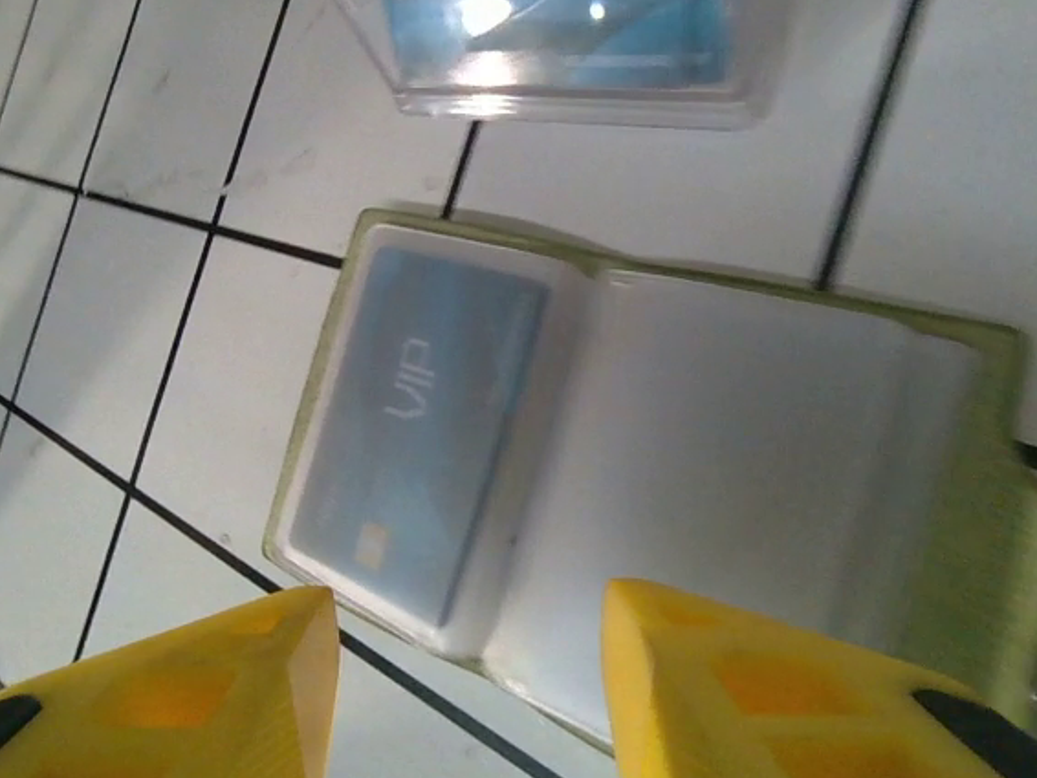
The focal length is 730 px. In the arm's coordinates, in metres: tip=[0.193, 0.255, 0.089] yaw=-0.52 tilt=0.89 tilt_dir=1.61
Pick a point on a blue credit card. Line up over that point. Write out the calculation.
Blue credit card: pixel (427, 385)
Going straight down, the gripper lands at: (662, 587)
Offset right in the image ≈ -0.051 m
Offset up in the image ≈ 0.049 m
Image right, in the arm's axes = (cos(yaw), sin(yaw)) = (cos(-0.52), sin(-0.52)) = (0.868, -0.497)
Image up, in the arm's axes = (-sin(yaw), cos(yaw)) = (0.497, 0.868)
Move = offset right × image right + offset up × image up = -0.051 × (0.868, -0.497) + 0.049 × (0.497, 0.868) = (-0.020, 0.068) m
Goal = tip + move = (0.193, 0.255) + (-0.020, 0.068) = (0.173, 0.323) m
Length of the move = √((-0.020)² + 0.068²) = 0.071 m
Lined up before the move (within 0.02 m)? 0.071 ≥ 0.02, so no
